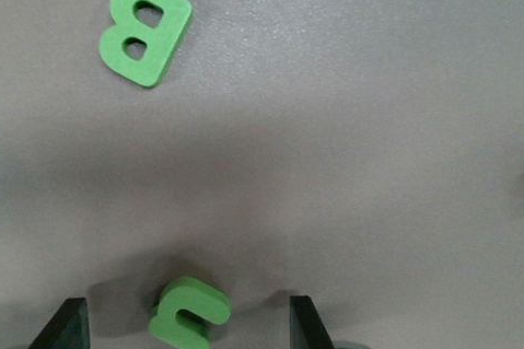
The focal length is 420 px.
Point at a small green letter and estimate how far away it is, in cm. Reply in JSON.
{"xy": [189, 313], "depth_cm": 15.6}
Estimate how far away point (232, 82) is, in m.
0.143
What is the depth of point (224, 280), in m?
0.153
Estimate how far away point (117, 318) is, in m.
0.155
